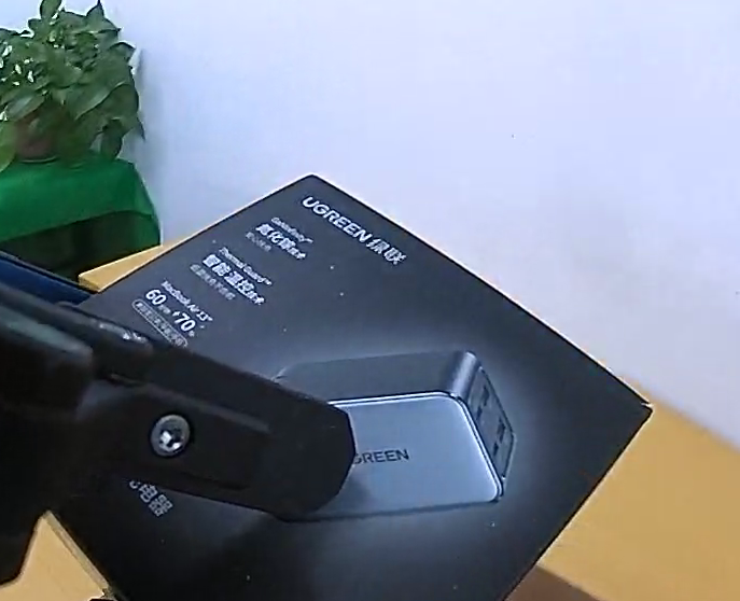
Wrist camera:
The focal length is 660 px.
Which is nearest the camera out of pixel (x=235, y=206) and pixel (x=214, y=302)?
Pixel (x=214, y=302)

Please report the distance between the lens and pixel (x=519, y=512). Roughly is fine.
0.13 metres

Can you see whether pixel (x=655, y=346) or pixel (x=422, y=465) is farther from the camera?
Pixel (x=655, y=346)

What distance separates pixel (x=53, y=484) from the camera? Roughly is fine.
0.06 metres

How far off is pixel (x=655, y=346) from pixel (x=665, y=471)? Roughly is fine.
0.18 metres

